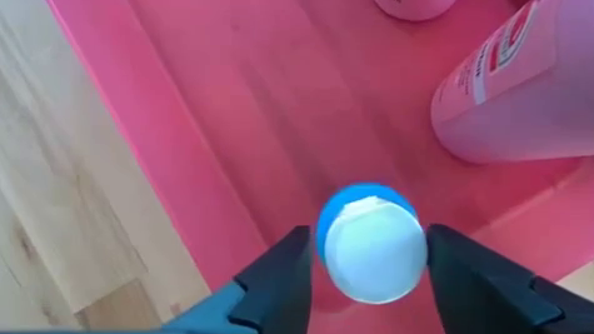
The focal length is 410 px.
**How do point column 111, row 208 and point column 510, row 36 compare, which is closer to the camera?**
point column 510, row 36

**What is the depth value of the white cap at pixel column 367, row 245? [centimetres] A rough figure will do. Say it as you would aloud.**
ten centimetres

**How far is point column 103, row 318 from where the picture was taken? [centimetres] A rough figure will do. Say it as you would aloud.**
twenty-one centimetres

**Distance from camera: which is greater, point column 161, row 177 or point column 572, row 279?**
point column 572, row 279

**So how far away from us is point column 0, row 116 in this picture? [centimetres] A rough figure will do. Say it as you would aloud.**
twenty-two centimetres

